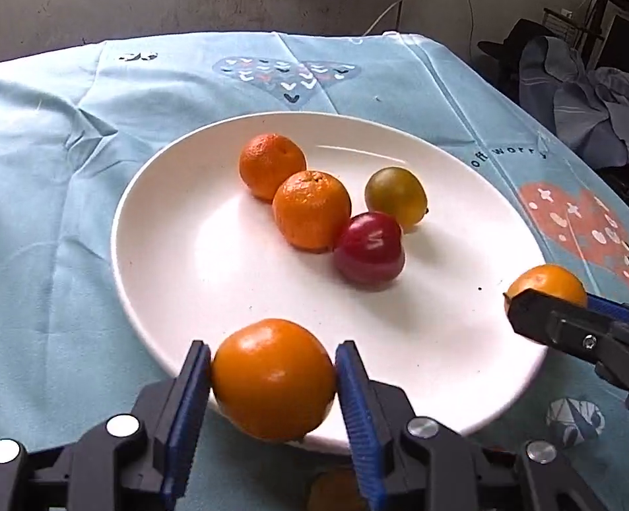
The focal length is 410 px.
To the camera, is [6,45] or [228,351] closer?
[228,351]

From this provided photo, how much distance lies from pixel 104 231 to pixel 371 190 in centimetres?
16.8

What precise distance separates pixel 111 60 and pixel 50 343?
39.2cm

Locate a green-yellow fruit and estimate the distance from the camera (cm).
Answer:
(395, 196), 24.8 cm

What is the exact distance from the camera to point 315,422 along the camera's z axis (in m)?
0.113

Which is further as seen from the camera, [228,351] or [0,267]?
[0,267]

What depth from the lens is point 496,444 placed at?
17.4 cm

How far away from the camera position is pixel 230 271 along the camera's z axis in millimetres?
220

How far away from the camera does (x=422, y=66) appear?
18.98 inches

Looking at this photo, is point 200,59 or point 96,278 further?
point 200,59

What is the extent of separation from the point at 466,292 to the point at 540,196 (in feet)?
0.507

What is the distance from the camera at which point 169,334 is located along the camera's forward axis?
166mm

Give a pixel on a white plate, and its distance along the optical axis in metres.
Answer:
(193, 277), 0.210 metres

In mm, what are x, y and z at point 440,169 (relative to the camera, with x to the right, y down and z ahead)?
(98, -66, 298)

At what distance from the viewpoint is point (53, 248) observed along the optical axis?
8.12 inches

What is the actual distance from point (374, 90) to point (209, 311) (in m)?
0.305

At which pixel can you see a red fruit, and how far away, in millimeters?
(369, 249), 211 millimeters

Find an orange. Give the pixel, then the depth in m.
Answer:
[273, 380], 0.106 m

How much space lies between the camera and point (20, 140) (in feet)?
0.862

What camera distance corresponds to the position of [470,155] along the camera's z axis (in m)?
0.345

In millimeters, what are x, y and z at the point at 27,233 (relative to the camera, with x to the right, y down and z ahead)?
(-179, -13, 208)
